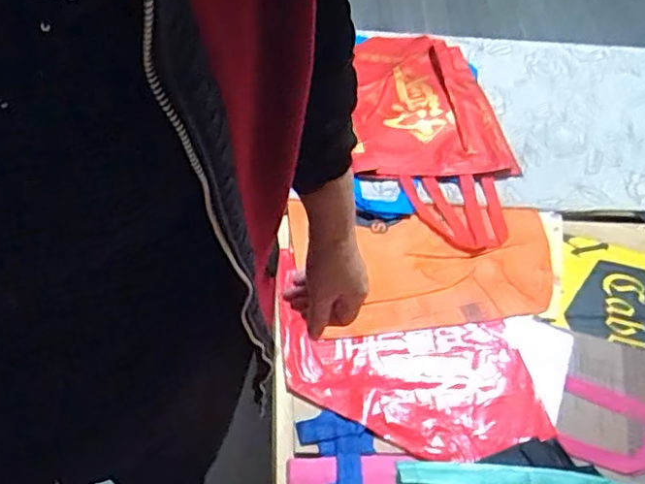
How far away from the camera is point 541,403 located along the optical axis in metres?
0.972

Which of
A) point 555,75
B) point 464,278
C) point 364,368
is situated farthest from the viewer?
point 555,75

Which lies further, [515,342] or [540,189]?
[540,189]

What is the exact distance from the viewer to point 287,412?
2.994ft

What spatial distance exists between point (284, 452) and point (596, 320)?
1.913ft

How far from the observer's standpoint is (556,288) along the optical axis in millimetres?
1118

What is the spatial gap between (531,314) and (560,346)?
6.8cm

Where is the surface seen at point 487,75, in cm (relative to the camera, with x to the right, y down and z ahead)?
(39.9, -40.4, 156.9)

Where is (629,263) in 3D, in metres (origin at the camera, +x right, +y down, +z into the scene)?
(0.559, 0.039, 1.199)

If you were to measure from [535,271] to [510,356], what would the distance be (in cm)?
19.2

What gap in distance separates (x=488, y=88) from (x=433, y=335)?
2.464 feet

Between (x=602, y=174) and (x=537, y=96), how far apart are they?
27.0 cm

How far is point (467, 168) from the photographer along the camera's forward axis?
126.3cm

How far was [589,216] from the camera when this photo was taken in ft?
4.177

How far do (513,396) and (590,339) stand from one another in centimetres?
20.6

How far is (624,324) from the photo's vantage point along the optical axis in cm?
108.6

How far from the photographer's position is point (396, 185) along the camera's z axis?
4.029 feet

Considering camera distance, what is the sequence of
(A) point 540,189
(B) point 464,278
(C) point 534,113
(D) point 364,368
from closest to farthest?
(D) point 364,368 < (B) point 464,278 < (A) point 540,189 < (C) point 534,113

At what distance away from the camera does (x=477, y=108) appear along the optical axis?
1.405m

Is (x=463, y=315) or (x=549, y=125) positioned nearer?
(x=463, y=315)

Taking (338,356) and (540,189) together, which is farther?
(540,189)

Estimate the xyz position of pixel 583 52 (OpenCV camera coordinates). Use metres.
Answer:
(0.673, -0.489, 1.687)

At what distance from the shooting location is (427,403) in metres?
0.948
